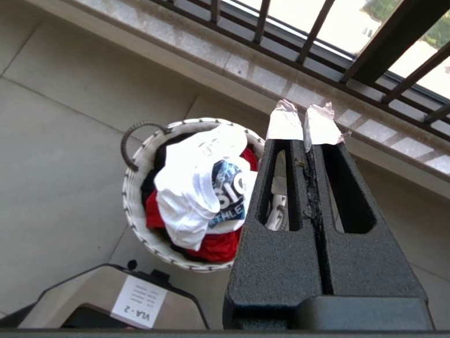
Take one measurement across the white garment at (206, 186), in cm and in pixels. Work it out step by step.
Physical size ≈ 20.1 cm
Opposite edges: (190, 136), (222, 232)
Apparent size = √((222 − 190)² + (232 − 136)²) = 101 px
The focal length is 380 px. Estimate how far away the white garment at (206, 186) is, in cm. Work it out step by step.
Distance from the camera = focal length × physical size ÷ apparent size = 380 × 20.1 ÷ 101 = 75.6 cm
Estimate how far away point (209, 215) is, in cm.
69.0
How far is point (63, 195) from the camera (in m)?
1.015
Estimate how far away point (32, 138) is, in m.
1.016
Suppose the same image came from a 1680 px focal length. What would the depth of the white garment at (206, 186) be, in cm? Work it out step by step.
Distance from the camera = focal length × physical size ÷ apparent size = 1680 × 20.1 ÷ 101 = 334.3 cm
